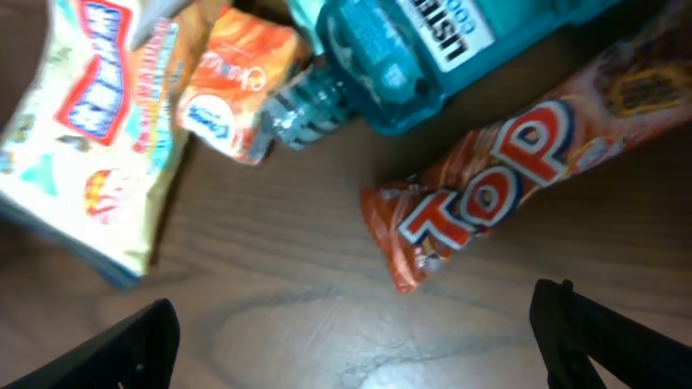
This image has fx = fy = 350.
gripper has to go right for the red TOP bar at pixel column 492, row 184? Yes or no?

Yes

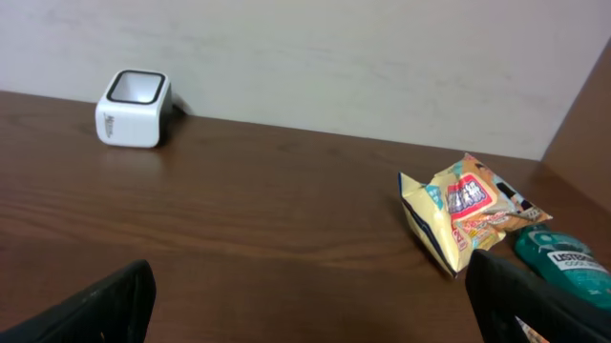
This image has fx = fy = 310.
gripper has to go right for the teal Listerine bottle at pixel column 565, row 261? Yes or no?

Yes

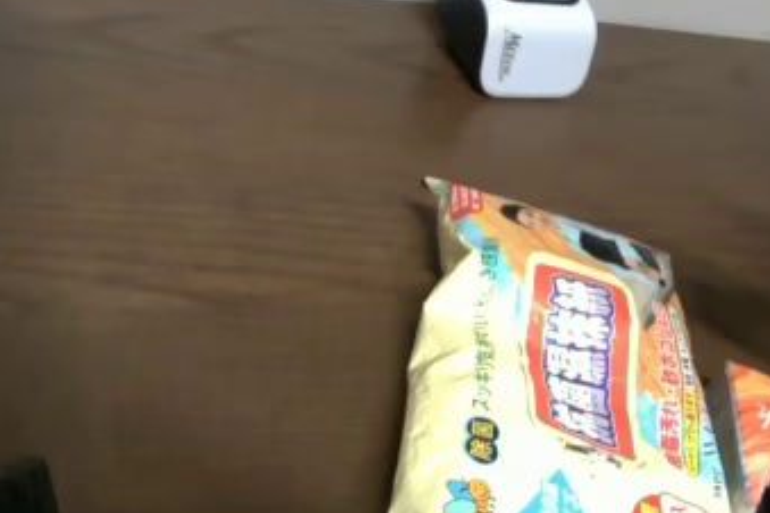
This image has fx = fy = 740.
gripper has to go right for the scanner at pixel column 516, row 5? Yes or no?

Yes

